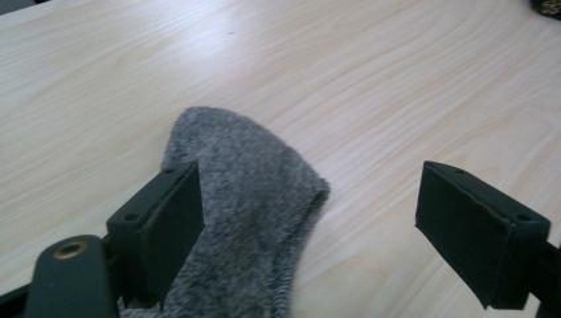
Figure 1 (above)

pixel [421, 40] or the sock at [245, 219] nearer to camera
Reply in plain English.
The sock at [245, 219], it seems.
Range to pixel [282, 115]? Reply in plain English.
Roughly 22.1 centimetres from the viewpoint.
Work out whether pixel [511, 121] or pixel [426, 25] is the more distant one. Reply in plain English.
I'd go with pixel [426, 25].
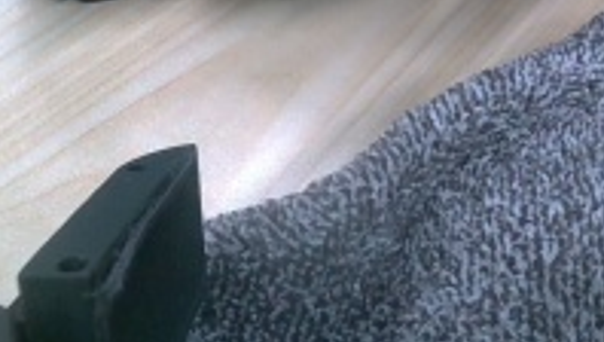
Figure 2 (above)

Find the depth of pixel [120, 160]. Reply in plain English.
About 15.9 centimetres.
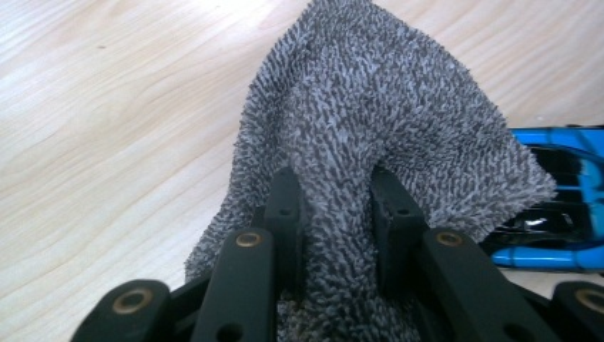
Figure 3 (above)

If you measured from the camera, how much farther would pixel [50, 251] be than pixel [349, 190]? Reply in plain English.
By about 7.5 centimetres.
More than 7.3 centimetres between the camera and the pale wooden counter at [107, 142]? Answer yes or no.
yes
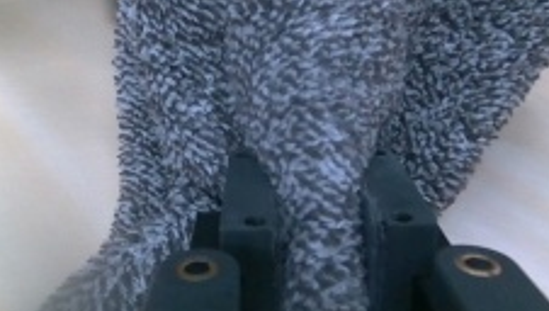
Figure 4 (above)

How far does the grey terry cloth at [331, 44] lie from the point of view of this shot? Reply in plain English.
It's about 9.1 centimetres away.
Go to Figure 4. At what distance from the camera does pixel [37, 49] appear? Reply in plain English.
About 17.2 centimetres from the camera.
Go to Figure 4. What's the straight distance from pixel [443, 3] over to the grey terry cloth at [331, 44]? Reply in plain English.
The distance is about 3.0 centimetres.
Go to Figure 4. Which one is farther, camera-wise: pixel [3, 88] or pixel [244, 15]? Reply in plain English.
That's pixel [3, 88].
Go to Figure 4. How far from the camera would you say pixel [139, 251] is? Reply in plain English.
The depth is 9.9 centimetres.
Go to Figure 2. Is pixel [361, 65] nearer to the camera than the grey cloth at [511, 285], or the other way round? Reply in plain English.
The grey cloth at [511, 285] is nearer the lens.
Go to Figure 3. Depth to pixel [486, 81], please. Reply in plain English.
I'd say 17.6 centimetres.
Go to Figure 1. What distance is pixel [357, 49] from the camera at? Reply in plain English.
Depth: 26.2 centimetres.
